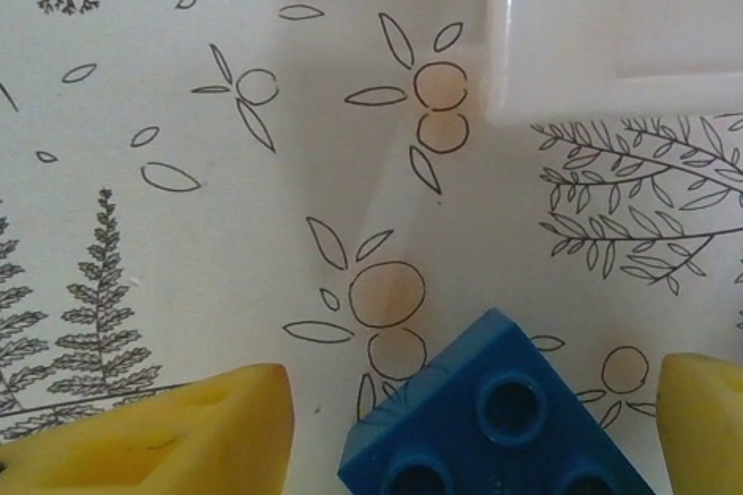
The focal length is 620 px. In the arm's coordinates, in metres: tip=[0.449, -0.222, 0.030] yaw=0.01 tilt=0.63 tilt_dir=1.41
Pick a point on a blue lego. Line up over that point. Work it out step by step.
Blue lego: pixel (505, 442)
Where the gripper would land: (474, 390)
Gap right in the image ≈ 0.002 m
Gap up in the image ≈ -0.004 m
Image right, in the arm's axes = (cos(yaw), sin(yaw)) = (cos(0.01), sin(0.01)) = (1.000, 0.010)
Image up, in the arm's axes = (-sin(yaw), cos(yaw)) = (-0.010, 1.000)
Move = gap right × image right + gap up × image up = 0.002 × (1.000, 0.010) + (-0.004) × (-0.010, 1.000) = (0.002, -0.004) m
Goal = tip + move = (0.449, -0.222) + (0.002, -0.004) = (0.451, -0.226) m
Distance to move = √(0.002² + (-0.004)²) = 0.004 m
Lined up before moving (within 0.02 m)? 0.004 < 0.02, so yes
